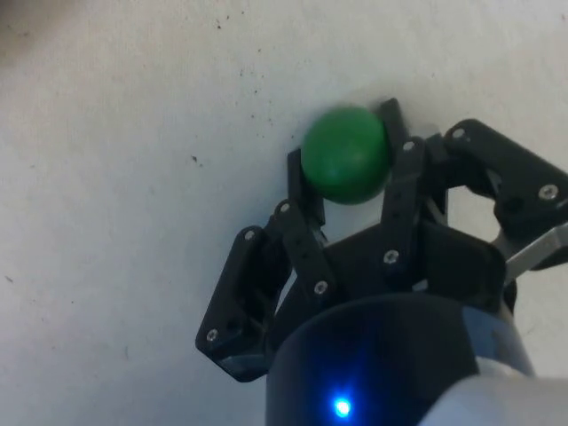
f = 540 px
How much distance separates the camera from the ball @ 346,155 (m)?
0.226

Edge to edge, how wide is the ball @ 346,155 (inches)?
1.5

